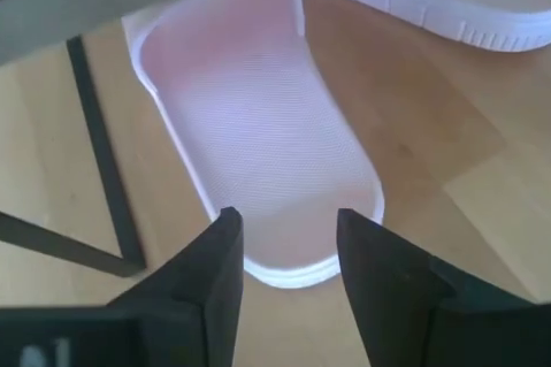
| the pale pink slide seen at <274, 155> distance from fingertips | 88 mm |
